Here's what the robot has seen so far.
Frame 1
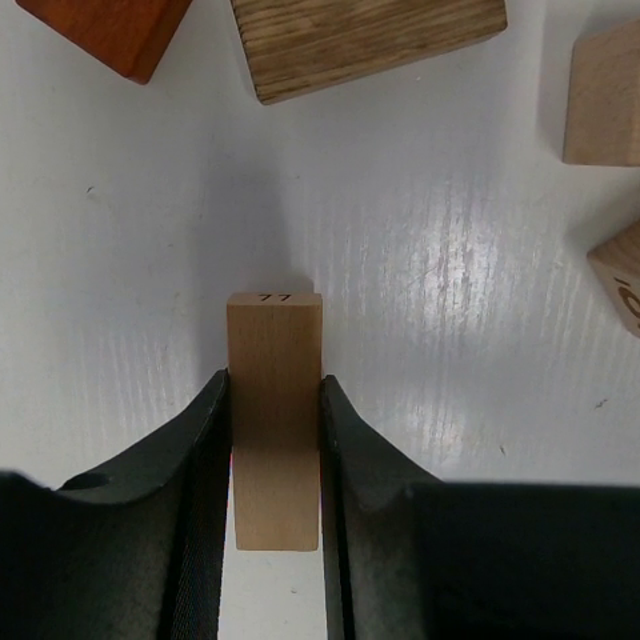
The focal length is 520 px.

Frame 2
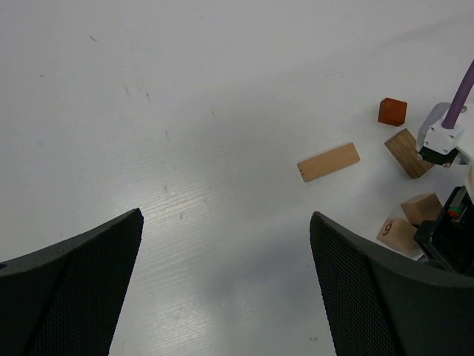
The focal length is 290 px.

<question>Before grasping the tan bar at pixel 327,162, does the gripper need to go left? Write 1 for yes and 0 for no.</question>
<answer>0</answer>
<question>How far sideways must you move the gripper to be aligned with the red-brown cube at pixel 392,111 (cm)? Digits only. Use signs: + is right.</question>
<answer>20.6</answer>
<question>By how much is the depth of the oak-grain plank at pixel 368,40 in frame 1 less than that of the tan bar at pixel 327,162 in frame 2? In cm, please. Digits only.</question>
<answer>24.3</answer>
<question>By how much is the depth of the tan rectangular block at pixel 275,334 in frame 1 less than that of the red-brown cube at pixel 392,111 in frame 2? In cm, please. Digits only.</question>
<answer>24.0</answer>
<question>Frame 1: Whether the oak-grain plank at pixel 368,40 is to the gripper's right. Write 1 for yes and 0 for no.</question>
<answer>1</answer>
